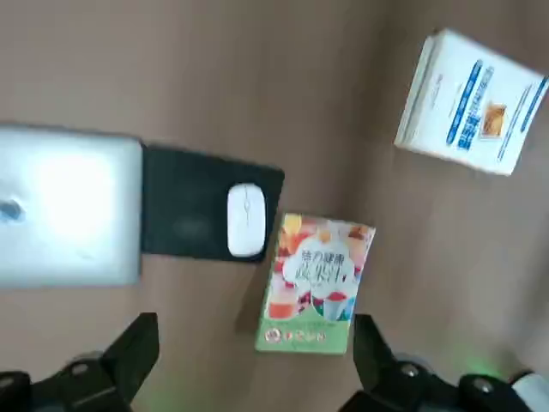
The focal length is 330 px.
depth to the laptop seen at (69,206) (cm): 42.4
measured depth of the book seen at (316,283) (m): 0.574
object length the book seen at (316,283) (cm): 24.5
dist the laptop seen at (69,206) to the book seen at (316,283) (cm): 38.9
